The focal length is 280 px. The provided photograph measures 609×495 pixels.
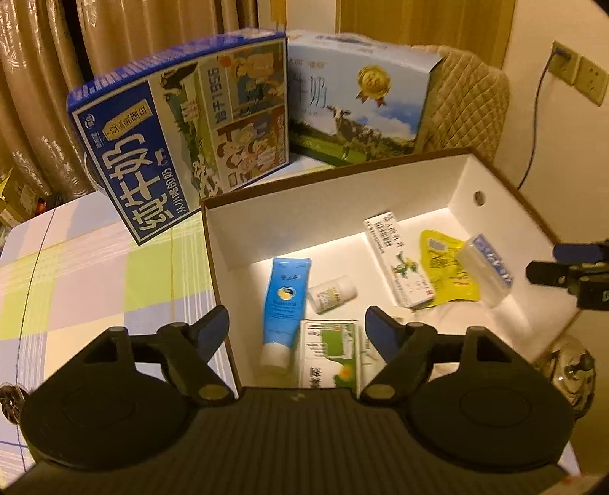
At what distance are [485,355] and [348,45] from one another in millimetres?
404

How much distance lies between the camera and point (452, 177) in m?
0.343

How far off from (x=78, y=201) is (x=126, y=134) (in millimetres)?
304

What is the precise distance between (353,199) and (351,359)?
0.171m

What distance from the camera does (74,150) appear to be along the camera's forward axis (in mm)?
1044

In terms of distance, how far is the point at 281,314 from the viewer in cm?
28.6

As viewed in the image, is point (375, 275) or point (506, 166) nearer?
point (375, 275)

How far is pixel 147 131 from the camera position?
0.894 feet

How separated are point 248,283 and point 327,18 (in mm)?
485

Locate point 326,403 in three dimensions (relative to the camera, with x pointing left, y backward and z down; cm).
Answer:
(-0.7, -5.7, 3.7)

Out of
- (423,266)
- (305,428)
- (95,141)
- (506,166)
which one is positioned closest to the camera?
(305,428)

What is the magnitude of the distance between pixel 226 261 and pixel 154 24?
114.8cm

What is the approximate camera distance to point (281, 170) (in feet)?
1.512

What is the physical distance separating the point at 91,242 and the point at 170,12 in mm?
1084

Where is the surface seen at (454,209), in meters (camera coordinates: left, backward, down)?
(-0.237, -0.382, -0.049)

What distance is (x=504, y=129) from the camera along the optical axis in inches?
23.18

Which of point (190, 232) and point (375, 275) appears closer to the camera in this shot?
point (375, 275)

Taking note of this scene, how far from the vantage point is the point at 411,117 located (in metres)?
0.327

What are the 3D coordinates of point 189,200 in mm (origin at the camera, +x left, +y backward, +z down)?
(152, -377, -59)

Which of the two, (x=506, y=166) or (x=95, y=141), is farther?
(x=506, y=166)

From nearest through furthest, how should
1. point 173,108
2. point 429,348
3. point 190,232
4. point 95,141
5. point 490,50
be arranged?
point 429,348 → point 95,141 → point 173,108 → point 190,232 → point 490,50

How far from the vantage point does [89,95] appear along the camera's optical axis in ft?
0.658

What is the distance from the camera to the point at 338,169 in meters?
0.273
